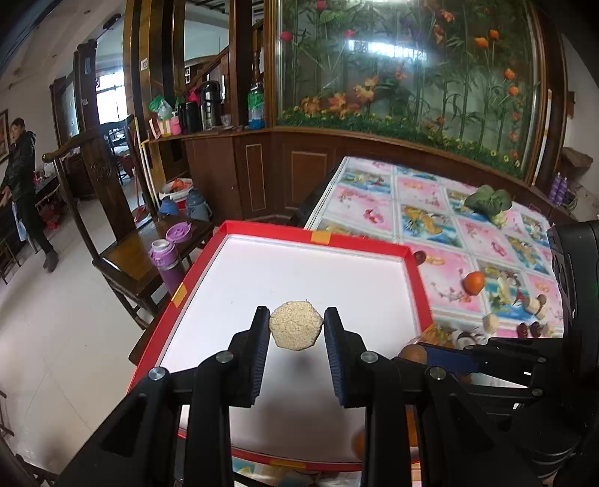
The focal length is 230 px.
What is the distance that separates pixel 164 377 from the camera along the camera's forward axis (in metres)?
0.064

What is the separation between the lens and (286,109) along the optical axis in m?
1.284

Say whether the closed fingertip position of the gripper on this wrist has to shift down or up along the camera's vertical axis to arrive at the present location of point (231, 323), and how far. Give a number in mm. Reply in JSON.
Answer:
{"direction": "down", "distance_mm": 36}

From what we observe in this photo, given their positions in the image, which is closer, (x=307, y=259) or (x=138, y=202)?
(x=307, y=259)

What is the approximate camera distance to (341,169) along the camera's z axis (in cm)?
58.5

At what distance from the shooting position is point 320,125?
1.261 meters

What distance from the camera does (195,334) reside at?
20.6cm

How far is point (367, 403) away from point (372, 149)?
1.378 meters

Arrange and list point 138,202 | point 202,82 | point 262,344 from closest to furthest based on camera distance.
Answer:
point 262,344 → point 202,82 → point 138,202

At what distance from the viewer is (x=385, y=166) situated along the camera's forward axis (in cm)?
61.7

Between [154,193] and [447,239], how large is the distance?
2.091 meters

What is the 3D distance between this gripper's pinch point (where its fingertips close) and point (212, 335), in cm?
12.3

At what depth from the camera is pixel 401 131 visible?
1.153 metres

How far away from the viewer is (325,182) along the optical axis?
1.720ft

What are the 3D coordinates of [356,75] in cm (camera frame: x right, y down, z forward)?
(34.2, -102.9, 101.6)

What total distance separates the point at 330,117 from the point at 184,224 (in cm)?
113.7

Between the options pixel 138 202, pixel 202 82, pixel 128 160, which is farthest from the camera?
pixel 128 160

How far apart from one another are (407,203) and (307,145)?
1032mm

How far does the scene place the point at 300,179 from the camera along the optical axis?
1.484 metres

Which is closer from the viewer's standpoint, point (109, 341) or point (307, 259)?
point (307, 259)

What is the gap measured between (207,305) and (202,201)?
1.458 m

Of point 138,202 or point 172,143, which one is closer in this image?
point 172,143

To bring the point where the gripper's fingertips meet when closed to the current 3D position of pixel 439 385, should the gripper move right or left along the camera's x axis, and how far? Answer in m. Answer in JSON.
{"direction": "right", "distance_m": 0.048}

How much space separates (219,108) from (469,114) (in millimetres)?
1745

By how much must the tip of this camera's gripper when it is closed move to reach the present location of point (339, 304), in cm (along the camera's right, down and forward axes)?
(4.7, 2.1, 11.8)

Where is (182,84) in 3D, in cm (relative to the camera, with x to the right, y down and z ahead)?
(-101.4, -149.0, 143.6)

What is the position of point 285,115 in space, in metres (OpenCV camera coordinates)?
(-0.079, -0.890, 1.304)
